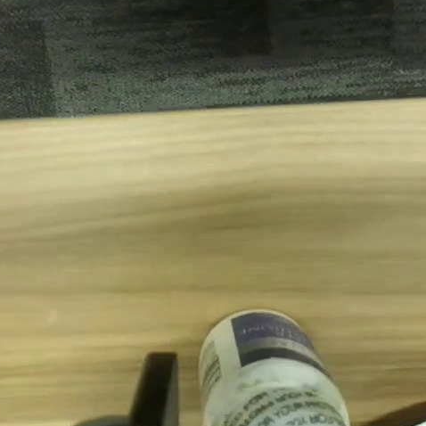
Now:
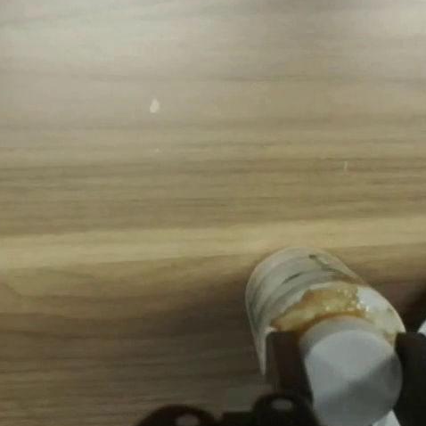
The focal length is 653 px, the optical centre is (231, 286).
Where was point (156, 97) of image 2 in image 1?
[55, 308]
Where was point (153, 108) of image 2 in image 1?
[52, 318]
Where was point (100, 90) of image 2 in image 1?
out of view
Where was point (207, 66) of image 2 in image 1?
[100, 280]
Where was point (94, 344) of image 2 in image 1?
out of view
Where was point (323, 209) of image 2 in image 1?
hidden
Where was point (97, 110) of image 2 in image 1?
out of view
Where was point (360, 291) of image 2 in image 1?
out of view
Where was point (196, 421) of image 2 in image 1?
on the gripper
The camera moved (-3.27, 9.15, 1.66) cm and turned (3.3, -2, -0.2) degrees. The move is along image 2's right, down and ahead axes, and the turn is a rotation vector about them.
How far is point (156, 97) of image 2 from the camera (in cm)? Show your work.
Same point in image 1: (55, 308)
Lens distortion: small
Without the rotation = (55, 308) rotated by (-3.3, 2, 0.2) degrees = (79, 345)
Parallax in y = 345 - 97 = 248 px
Pixels from centre = 345 - 286 = 59 px
Depth = (focal length · move down - pixels from centre · move ahead) / parallax = (653 · 9.15 - 59 · 1.66) / 248 = (5974.95 - 97.94) / 248 = 5877.01 / 248 = 23.7 cm
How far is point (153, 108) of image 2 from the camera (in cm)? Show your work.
Same point in image 1: (52, 318)
Lens distortion: small
Without the rotation = (52, 318) rotated by (-3.3, 2, 0.2) degrees = (75, 355)
Parallax in y = 355 - 108 = 247 px
Pixels from centre = 355 - 286 = 69 px
Depth = (focal length · move down - pixels from centre · move ahead) / parallax = (653 · 9.15 - 69 · 1.66) / 247 = (5974.95 - 114.54) / 247 = 5860.41 / 247 = 23.7 cm
